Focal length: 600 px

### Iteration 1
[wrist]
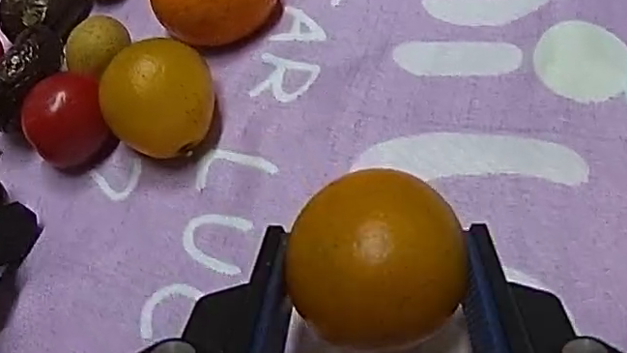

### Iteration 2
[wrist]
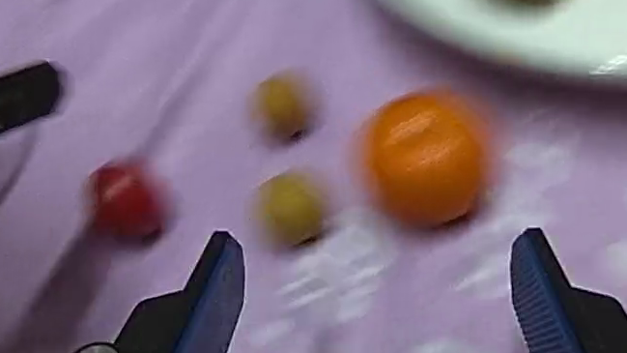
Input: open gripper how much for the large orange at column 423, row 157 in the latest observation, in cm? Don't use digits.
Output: Four centimetres.
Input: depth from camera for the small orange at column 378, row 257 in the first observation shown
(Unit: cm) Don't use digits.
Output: Ten centimetres.
